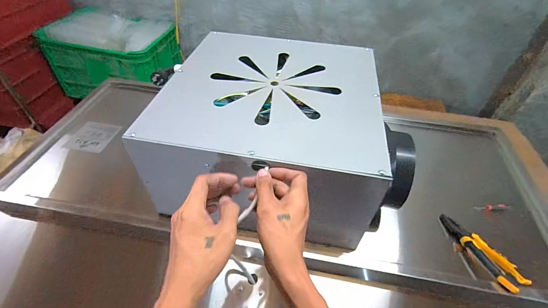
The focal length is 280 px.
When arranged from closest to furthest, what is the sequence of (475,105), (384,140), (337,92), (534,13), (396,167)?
(384,140) → (396,167) → (337,92) → (534,13) → (475,105)

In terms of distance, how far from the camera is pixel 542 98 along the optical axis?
1.155 metres

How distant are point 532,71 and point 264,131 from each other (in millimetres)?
1315

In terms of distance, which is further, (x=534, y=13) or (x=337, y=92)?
(x=534, y=13)

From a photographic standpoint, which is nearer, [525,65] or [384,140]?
[384,140]

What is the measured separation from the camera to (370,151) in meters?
0.414

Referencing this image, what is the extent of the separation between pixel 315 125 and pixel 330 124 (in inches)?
0.95

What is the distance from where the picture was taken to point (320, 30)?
1.285 meters

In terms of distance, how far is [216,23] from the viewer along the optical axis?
132.6 centimetres

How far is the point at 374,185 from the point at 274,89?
250 mm

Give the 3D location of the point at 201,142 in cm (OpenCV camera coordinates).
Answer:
(-10.8, -1.7, 41.7)

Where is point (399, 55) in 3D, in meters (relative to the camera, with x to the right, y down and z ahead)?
(0.579, -0.458, 1.288)

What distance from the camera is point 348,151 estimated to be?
1.380 feet

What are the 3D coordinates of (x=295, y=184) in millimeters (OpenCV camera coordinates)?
(29, 41, 374)

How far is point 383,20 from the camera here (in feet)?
3.977

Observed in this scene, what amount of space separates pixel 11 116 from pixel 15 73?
0.617ft

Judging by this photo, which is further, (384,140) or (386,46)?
(386,46)

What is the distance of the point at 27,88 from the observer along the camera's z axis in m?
1.229

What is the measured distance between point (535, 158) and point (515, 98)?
0.357 metres

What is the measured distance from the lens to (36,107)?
1.273 m

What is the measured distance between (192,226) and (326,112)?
0.964 ft

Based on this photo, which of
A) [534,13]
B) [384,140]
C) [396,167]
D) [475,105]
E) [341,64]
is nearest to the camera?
[384,140]

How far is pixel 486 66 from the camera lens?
4.041ft
